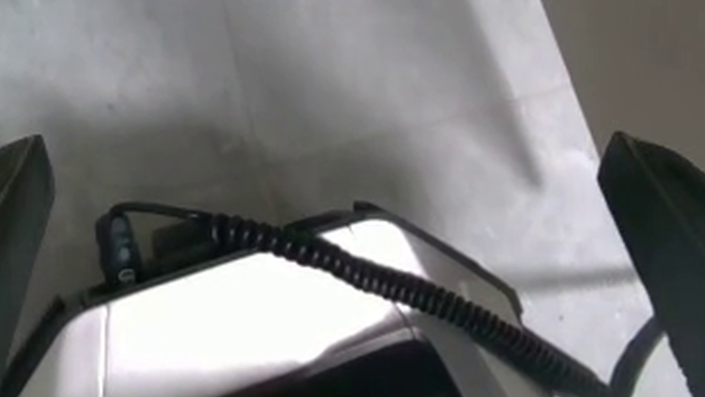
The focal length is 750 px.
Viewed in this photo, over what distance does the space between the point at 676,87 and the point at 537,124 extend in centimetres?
23.6

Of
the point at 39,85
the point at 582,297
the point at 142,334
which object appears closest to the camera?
the point at 142,334

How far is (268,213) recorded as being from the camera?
76.2 centimetres

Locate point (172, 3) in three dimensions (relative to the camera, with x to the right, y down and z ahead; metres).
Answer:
(-0.177, -0.192, 0.711)

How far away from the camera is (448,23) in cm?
83.6

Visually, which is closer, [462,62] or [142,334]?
[142,334]

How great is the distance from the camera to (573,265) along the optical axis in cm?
91.9

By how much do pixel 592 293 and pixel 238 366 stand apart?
55.8 centimetres

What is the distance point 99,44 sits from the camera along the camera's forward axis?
0.684 metres

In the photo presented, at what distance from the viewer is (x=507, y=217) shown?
87.7 centimetres

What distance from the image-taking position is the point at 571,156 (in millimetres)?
908

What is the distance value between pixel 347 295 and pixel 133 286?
151 mm

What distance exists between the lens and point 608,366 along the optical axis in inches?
37.33

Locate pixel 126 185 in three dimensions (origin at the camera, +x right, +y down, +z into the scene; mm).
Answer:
(-219, -13, 702)

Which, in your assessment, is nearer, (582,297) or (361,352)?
(361,352)

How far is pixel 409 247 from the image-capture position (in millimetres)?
557

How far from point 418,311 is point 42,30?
42.4cm

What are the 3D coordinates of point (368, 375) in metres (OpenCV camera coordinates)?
(0.010, 0.130, 0.553)

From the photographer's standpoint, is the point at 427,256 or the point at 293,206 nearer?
the point at 427,256

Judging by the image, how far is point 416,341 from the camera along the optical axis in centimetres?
56.5

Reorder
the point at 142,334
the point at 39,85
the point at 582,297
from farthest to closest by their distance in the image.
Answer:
the point at 582,297 > the point at 39,85 > the point at 142,334

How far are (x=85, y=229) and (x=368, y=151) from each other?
30.5cm

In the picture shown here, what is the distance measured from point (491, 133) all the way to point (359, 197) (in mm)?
178
